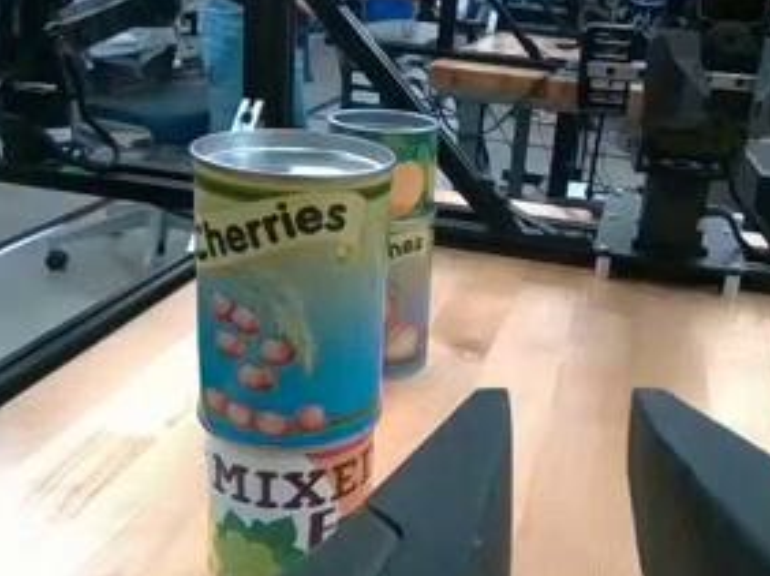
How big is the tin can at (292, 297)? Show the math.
True size ≈ 10.8 cm
Opposite edges: (292, 132), (292, 446)
Size in pixels = 446 − 132 = 314 px
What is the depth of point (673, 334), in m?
0.639
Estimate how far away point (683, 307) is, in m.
0.694
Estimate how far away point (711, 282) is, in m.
0.740
